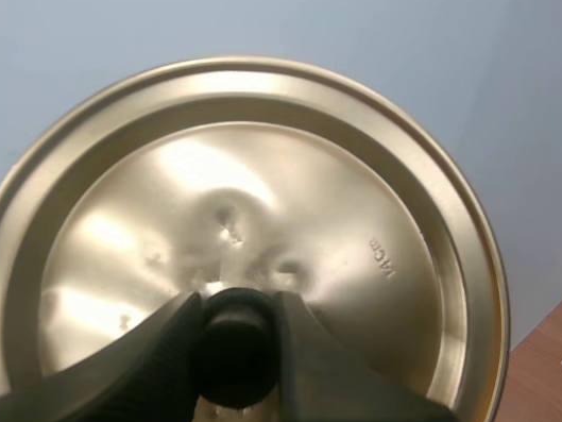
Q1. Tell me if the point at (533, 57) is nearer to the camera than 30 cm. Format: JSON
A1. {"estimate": false}

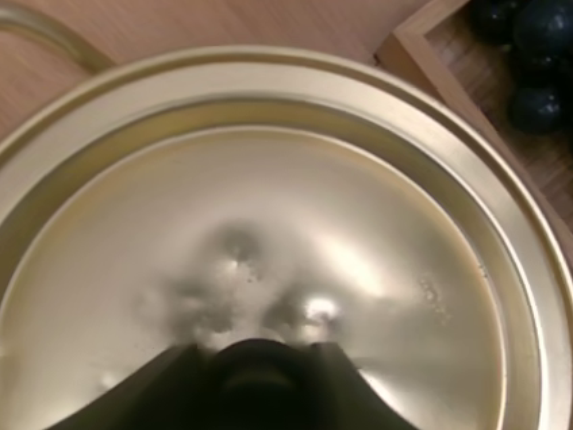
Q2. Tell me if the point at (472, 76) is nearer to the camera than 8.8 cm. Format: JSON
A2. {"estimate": false}

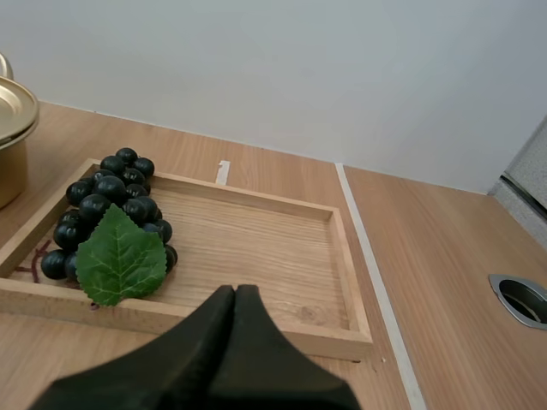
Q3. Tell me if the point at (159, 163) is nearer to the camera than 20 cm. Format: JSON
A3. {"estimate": false}

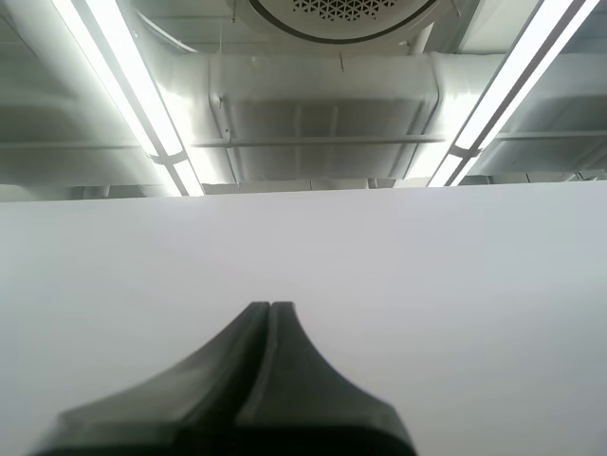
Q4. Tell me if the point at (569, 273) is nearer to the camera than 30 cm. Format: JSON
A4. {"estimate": false}

